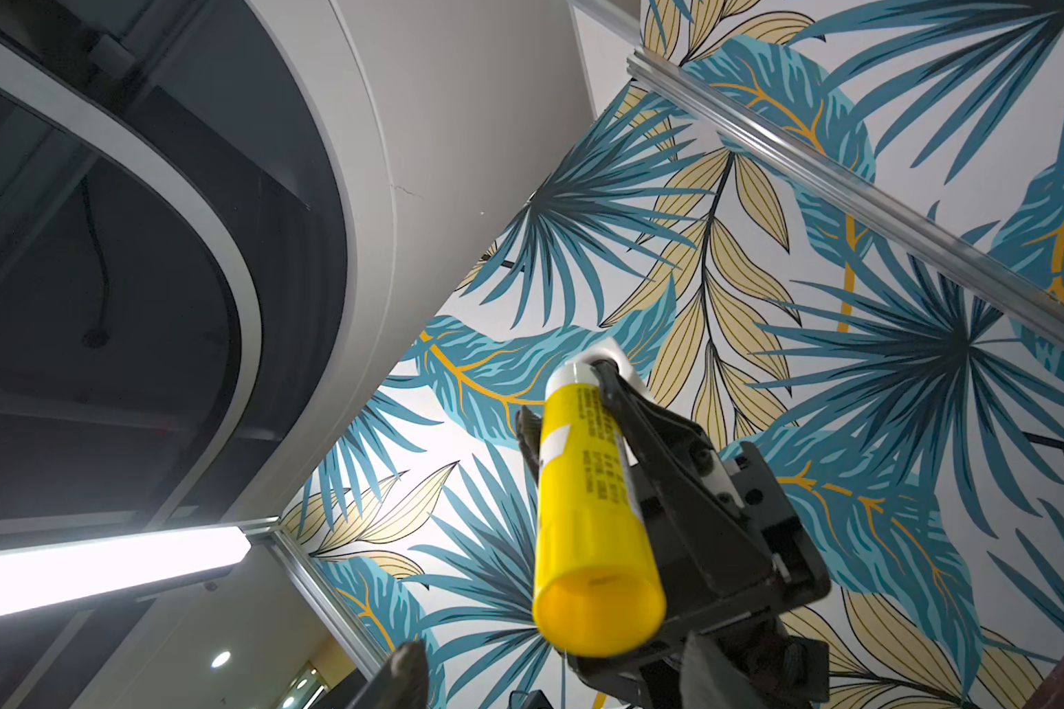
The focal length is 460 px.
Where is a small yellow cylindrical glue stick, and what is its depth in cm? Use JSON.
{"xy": [601, 603], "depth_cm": 9.3}
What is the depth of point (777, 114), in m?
0.708
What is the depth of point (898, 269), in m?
0.696
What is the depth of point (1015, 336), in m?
0.657
